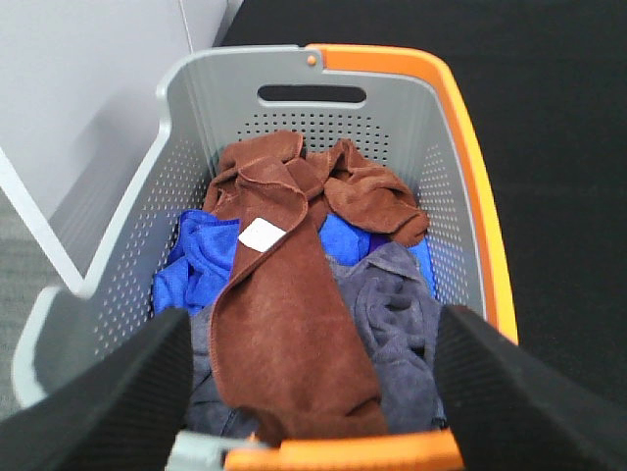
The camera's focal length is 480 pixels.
in the picture how much farther away the blue cloth seen at (201, 260) is than the rust-brown towel seen at (289, 293)
(in centimeters) Answer in JSON.
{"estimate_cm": 6.2}
Give me the depth of the grey cloth seen at (398, 315). (in centimeters) Answer in JSON.
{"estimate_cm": 39.2}
What's the straight distance from the grey cloth seen at (398, 315) over to the grey perforated basket seen at (195, 107) (centimeters)? Answer in JSON.
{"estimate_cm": 28.5}
How far off is point (366, 111) from whoever took this picture (centimeters)? Answer in JSON.
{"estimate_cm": 51.1}
Straight-line distance, the blue cloth seen at (201, 260) to the rust-brown towel seen at (289, 293) (centimeters)? Answer in JSON.
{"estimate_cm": 10.4}
Work out how much farther the grey perforated basket seen at (195, 107) lies from the camera than the small white tag seen at (262, 235) does. (in centimeters) Answer in JSON.
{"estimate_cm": 8.3}
What's the z-distance of point (97, 124) from the camera (centimeters)? Answer in JSON.
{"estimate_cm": 54.7}
